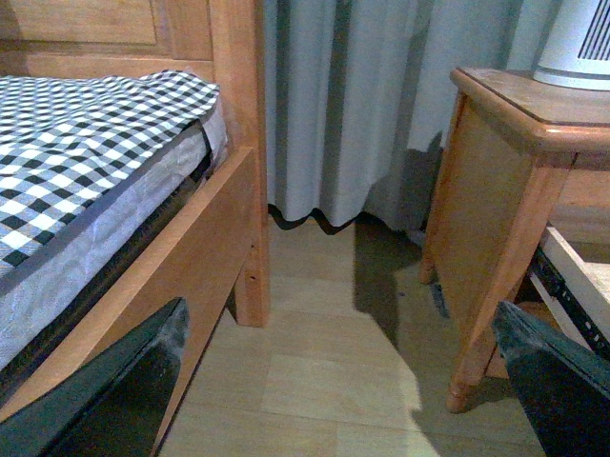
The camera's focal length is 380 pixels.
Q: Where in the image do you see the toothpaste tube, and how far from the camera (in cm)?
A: I'd need a view that shows the toothpaste tube, and this one doesn't.
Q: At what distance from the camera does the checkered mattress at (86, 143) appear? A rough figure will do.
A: About 29 centimeters from the camera.
